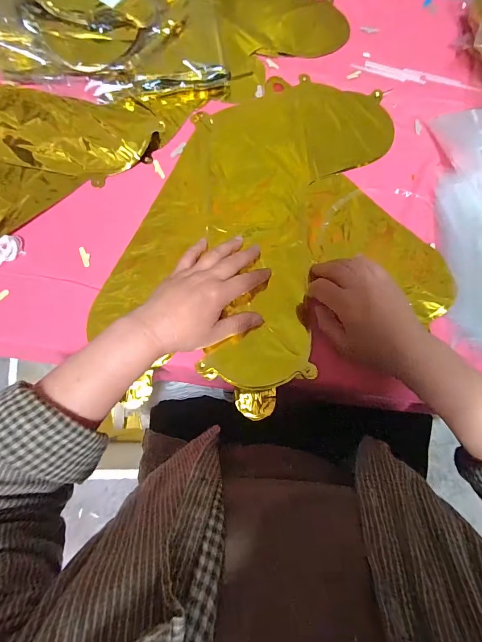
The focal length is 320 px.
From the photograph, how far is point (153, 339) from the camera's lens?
0.968 ft

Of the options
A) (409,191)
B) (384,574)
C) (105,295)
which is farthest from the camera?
(409,191)

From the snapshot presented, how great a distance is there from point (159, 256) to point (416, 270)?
0.297 metres

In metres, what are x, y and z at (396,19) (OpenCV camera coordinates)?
(0.232, -0.449, 0.482)

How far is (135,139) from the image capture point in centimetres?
40.3

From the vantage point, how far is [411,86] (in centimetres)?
44.9

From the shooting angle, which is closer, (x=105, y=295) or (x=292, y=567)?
(x=292, y=567)

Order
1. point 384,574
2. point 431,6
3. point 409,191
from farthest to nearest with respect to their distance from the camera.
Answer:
point 431,6
point 409,191
point 384,574

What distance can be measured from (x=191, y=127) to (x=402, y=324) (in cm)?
36.0

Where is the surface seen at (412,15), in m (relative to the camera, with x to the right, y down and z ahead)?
(0.256, -0.456, 0.484)

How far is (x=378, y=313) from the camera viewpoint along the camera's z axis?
30.1 centimetres

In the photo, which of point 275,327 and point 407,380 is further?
point 275,327

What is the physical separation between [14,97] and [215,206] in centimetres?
27.7

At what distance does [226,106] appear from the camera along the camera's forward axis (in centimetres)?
43.8

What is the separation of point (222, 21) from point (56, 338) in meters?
0.513

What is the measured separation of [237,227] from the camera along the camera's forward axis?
1.301ft

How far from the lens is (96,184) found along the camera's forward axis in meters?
0.399

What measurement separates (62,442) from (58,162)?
0.335 meters

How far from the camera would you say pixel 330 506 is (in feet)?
0.833

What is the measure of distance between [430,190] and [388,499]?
361 mm

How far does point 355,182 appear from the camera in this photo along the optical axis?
41.9 cm

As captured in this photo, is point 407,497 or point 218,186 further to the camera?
point 218,186

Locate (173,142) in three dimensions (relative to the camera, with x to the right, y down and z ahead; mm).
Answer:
(-87, -232, 423)
